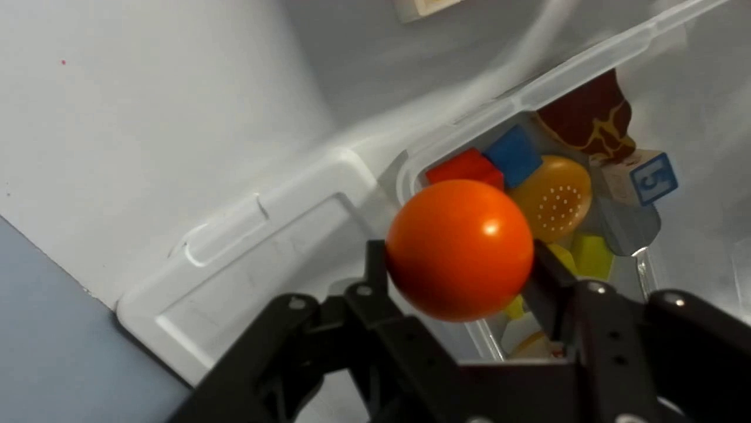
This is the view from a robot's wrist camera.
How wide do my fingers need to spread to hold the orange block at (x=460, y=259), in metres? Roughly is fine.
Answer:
0.05 m
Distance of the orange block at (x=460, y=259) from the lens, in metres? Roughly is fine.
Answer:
0.14 m
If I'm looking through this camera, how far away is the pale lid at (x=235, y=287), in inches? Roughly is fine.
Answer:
12 in
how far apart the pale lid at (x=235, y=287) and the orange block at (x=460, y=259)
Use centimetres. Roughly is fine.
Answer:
22 cm
